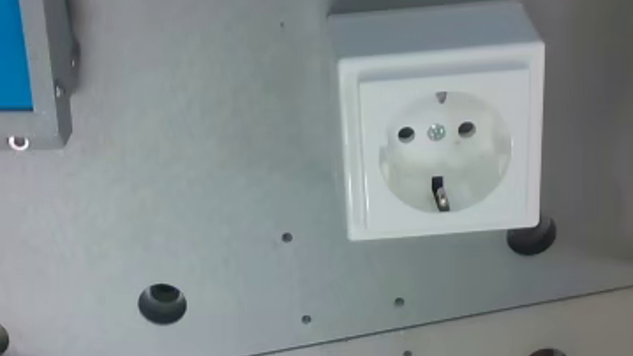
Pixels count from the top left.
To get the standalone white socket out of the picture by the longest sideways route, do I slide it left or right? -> left
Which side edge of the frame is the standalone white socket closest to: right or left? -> right
